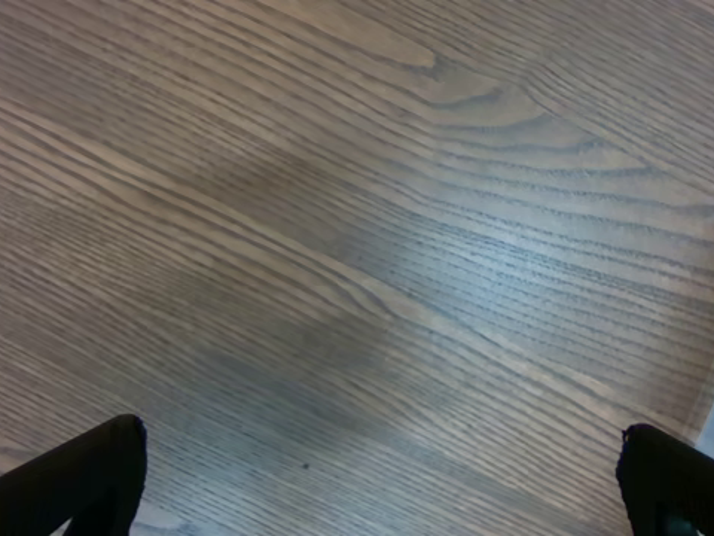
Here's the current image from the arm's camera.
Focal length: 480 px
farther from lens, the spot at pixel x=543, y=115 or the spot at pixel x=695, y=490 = the spot at pixel x=543, y=115
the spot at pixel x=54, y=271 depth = 0.260m
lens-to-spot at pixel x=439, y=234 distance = 0.256m
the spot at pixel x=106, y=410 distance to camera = 0.261m
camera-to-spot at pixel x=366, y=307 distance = 0.258m
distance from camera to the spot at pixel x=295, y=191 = 0.257m
